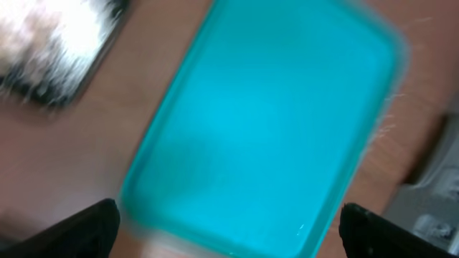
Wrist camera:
[request] does the teal tray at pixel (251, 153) fall within 16 centimeters of gripper tips
[reply] No.
